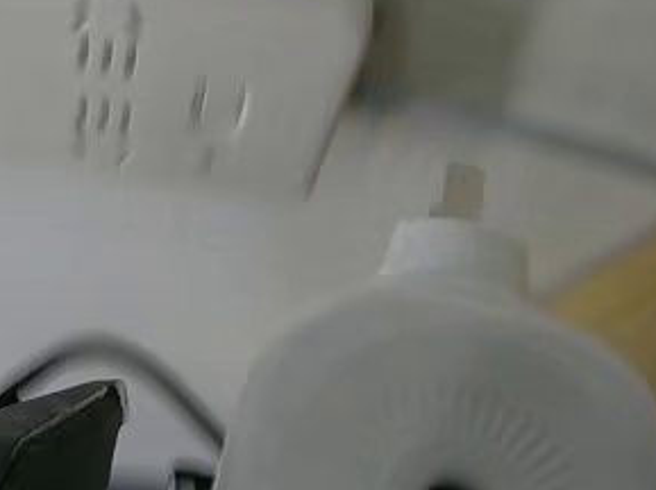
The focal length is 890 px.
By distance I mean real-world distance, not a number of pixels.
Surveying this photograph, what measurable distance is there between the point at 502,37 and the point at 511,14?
0.011 meters

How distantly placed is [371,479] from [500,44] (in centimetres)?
22.5

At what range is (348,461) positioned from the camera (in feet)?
0.318

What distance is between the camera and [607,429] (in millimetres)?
100

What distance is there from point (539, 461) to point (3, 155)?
0.217 meters

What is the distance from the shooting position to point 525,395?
100mm

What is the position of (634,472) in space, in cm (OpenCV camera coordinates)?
(3.5, 2.6, 9.9)

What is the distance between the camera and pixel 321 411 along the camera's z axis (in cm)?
9.9

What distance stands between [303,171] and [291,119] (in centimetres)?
2.1

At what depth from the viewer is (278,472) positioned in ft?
0.316

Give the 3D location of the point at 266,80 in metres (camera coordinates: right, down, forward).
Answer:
(-0.017, -0.046, 0.253)

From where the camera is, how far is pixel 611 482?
0.321ft

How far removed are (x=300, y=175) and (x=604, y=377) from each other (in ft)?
0.609

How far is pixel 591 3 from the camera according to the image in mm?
279

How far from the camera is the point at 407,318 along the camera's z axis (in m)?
0.103

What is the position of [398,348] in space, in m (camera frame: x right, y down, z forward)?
(0.008, 0.012, 0.101)

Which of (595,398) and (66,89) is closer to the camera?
(595,398)

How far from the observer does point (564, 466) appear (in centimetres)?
9.8

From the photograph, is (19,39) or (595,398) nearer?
(595,398)
